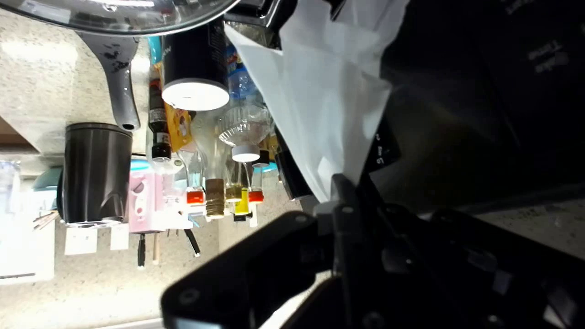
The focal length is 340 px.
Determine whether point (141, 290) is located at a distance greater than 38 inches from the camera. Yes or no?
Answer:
yes
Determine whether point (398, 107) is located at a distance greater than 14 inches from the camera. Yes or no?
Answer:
no
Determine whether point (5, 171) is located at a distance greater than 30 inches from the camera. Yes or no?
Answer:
yes
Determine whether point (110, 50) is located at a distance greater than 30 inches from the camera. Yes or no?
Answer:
no
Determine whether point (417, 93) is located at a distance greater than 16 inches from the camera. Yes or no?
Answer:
no
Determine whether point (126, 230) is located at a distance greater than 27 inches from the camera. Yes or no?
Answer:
yes
